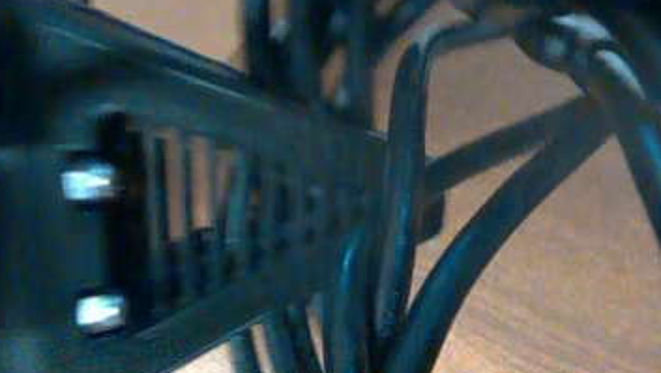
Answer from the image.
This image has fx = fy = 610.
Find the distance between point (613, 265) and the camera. 36.3 centimeters
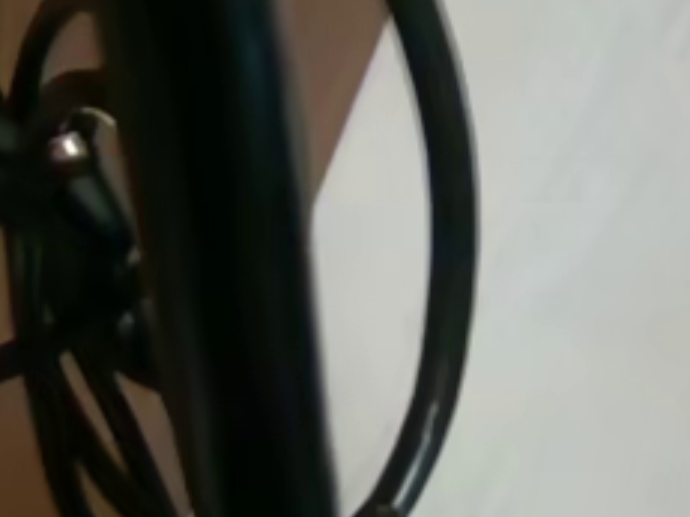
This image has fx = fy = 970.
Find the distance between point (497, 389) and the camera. 56.0 centimeters
